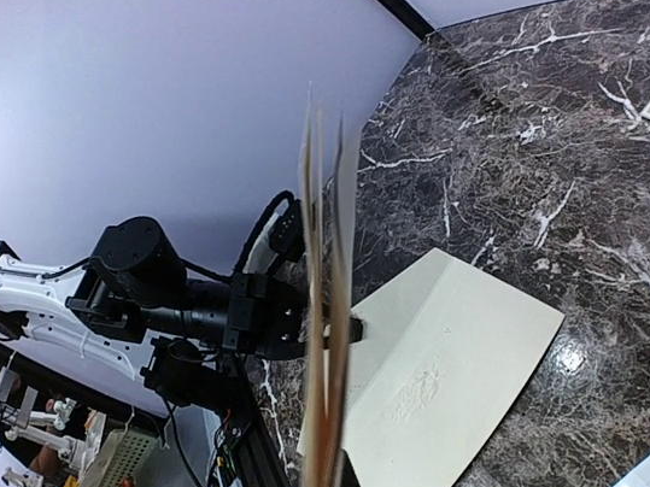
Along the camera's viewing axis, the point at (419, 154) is 54.1 centimetres out.
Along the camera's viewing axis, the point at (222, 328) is 33.8 centimetres out.
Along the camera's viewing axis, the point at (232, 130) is 70.9 centimetres out.
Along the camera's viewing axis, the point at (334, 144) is 78.4 centimetres out.
